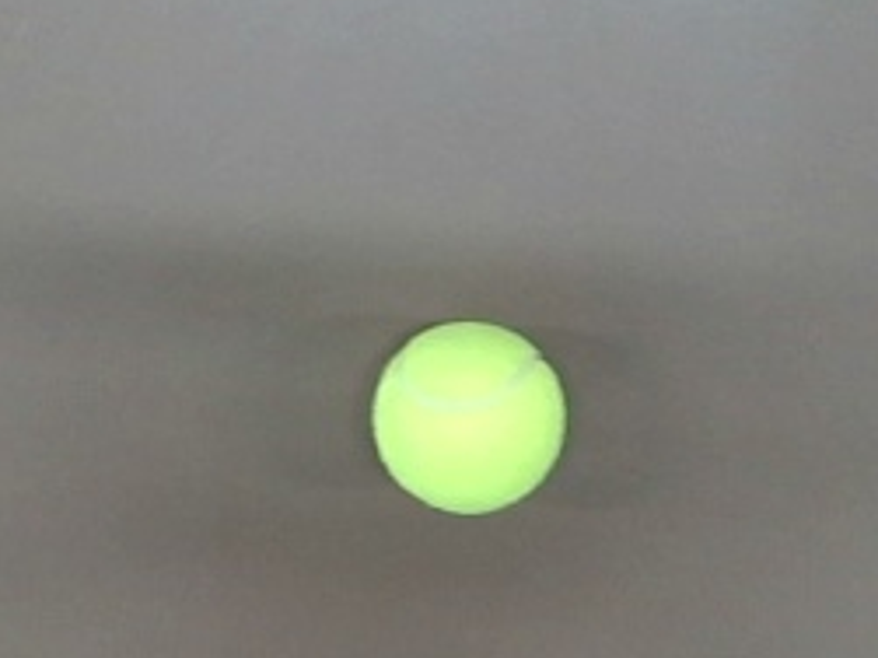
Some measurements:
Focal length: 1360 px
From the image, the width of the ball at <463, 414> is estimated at 6.4 cm.
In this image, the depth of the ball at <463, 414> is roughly 43.2 cm.
